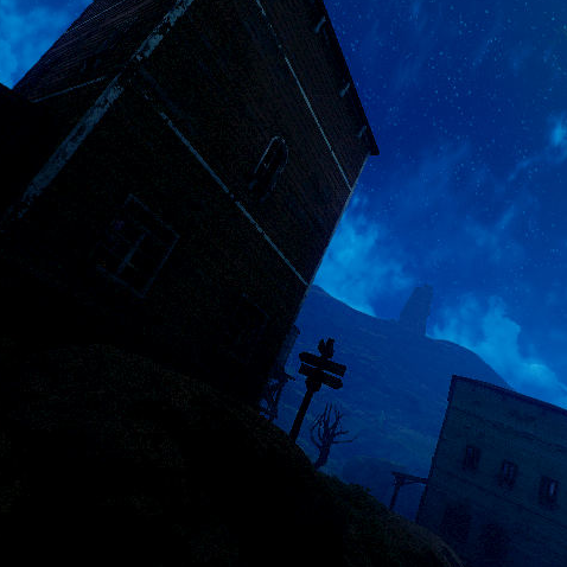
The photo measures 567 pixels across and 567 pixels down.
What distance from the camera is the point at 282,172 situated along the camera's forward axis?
34.2ft

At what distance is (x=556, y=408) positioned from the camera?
2518 centimetres

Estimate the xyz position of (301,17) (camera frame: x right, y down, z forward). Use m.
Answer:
(0.49, -7.14, 9.95)

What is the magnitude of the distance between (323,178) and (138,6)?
6.70 meters

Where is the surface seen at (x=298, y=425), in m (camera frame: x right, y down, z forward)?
(0.35, 3.51, 9.58)

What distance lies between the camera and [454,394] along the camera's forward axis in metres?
26.9

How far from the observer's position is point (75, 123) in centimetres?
627

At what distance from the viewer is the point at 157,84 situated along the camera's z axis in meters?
6.99

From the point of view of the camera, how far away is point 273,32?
919cm

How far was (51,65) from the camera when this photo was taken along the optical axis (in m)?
10.2

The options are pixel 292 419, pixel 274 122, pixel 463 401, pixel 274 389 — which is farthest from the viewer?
pixel 292 419

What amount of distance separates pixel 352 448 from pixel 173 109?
84103 millimetres

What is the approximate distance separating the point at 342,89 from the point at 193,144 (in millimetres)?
6432

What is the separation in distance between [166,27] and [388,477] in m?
55.5

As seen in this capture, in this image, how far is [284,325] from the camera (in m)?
11.7

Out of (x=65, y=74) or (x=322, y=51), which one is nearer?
(x=65, y=74)

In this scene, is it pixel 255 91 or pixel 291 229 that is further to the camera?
pixel 291 229

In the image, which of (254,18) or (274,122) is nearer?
(254,18)

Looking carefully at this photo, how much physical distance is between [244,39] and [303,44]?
237 cm

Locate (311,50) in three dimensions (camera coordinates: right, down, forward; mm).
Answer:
(780, -6577, 10517)

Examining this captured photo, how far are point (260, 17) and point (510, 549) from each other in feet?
94.2

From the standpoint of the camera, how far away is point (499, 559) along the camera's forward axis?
22.5m

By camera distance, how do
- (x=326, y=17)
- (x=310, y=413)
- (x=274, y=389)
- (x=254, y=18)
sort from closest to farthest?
(x=254, y=18) < (x=326, y=17) < (x=274, y=389) < (x=310, y=413)
